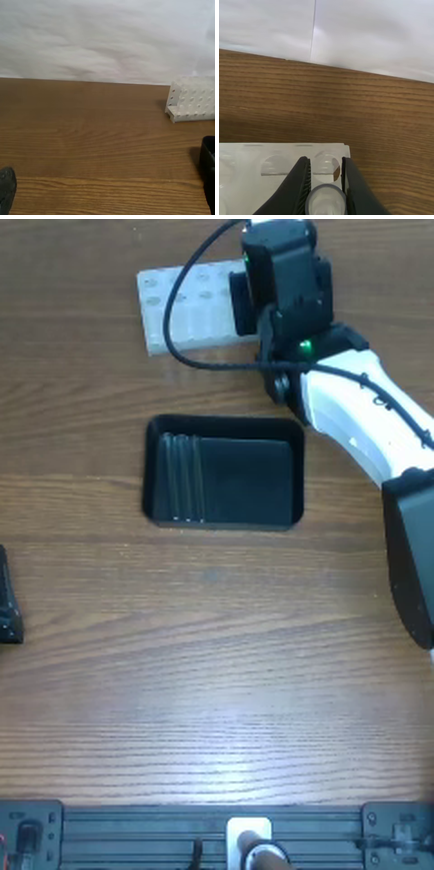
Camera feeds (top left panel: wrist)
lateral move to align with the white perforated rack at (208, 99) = right: 22.0 cm
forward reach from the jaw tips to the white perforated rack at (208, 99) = 34.1 cm
